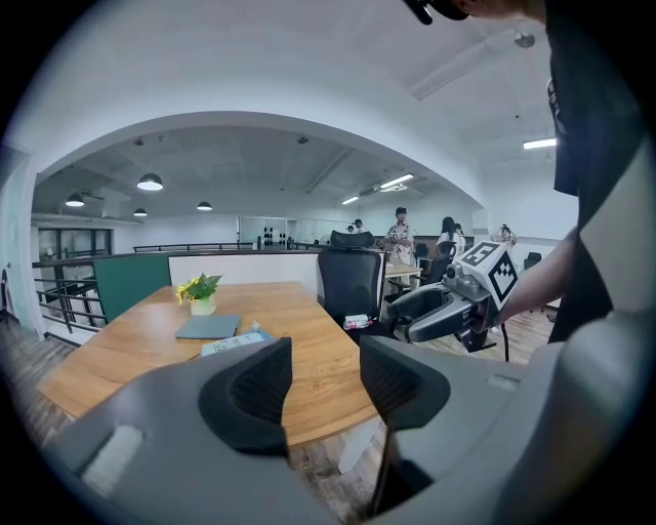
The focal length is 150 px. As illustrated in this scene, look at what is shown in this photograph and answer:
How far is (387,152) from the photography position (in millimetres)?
1496

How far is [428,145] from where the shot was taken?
5.470ft

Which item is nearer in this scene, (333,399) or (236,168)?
(333,399)

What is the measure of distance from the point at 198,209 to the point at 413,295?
619.5 cm

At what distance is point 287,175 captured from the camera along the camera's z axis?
4304 mm

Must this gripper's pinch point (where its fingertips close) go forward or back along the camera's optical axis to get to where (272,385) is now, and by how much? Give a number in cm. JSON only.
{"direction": "back", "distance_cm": 2.8}

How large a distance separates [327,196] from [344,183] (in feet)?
2.644

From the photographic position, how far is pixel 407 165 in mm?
1726

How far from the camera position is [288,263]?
43.89 inches

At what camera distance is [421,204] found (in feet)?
13.293

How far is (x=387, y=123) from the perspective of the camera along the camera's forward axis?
1383mm

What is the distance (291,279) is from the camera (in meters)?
1.139

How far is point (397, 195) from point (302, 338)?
5.433 meters

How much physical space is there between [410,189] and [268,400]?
16.901 feet

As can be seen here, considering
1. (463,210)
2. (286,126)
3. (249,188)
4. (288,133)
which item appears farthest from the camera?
(249,188)

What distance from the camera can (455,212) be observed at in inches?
127.50

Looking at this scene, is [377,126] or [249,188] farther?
[249,188]

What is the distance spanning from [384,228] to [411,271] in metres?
3.418

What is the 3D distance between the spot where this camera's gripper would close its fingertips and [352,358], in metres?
0.366

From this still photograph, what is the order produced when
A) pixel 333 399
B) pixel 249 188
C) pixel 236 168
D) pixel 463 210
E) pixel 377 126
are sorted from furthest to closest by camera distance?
pixel 249 188
pixel 236 168
pixel 463 210
pixel 377 126
pixel 333 399

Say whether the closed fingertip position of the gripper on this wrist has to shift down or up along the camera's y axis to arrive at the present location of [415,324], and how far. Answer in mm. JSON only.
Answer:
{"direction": "down", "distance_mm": 27}

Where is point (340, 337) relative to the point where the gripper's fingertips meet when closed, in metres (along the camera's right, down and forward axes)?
(0.037, 0.208, 0.385)

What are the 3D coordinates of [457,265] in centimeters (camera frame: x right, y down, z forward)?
(20.3, 0.6, 20.0)

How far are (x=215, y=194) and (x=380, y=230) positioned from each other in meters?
5.669

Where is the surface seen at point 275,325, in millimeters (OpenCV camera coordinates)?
(-200, 244, 546)

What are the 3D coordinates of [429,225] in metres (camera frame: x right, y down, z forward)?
(2.876, -1.027, 3.837)

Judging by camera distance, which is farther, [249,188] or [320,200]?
[320,200]
